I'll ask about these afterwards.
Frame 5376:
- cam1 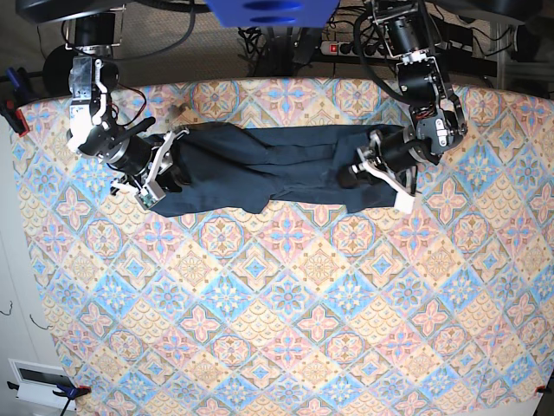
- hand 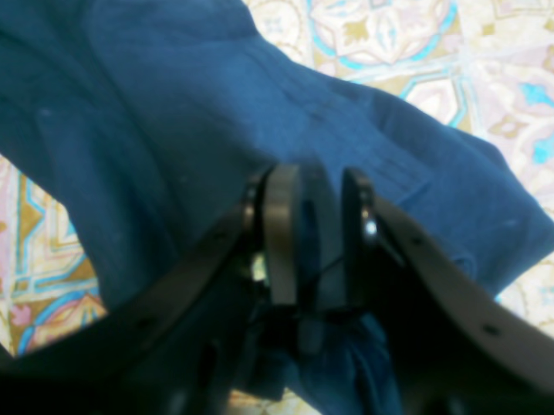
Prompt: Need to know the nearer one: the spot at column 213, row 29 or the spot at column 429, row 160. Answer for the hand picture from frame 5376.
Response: The spot at column 429, row 160 sits closer.

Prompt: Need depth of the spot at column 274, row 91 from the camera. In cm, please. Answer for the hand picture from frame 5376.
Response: Roughly 16.5 centimeters from the viewpoint.

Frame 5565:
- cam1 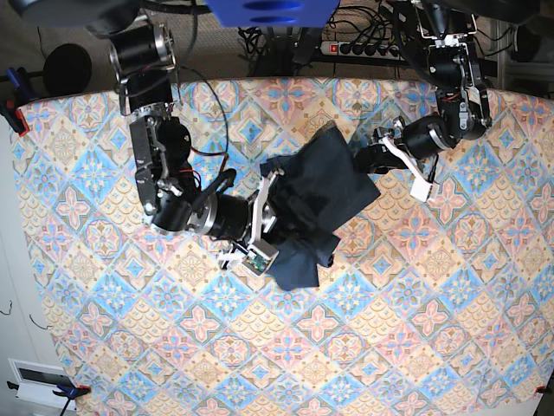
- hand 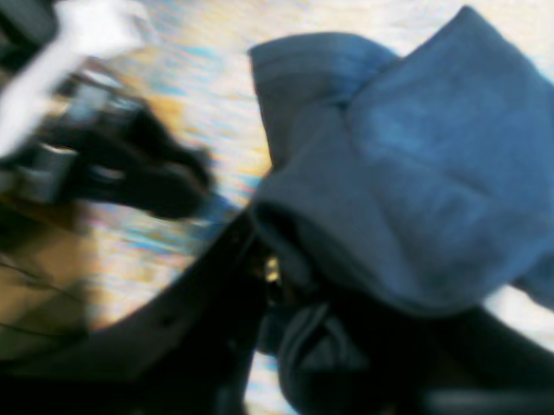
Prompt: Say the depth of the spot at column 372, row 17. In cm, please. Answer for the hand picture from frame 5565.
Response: 34.8 centimeters from the camera.

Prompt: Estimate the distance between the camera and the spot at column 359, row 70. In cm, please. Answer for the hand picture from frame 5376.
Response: Approximately 17.7 centimeters.

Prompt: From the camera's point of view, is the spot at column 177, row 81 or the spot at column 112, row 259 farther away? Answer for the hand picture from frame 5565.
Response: The spot at column 177, row 81 lies farther out.

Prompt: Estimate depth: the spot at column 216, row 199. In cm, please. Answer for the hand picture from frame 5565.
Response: Estimated at 31.3 centimeters.

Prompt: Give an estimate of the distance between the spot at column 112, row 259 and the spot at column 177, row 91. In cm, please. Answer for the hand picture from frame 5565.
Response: That's roughly 19.6 centimeters.

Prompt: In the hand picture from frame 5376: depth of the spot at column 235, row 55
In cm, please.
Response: Maybe 17.2 centimeters.

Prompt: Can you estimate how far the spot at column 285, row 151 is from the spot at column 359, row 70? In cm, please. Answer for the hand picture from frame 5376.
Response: About 6.9 centimeters apart.

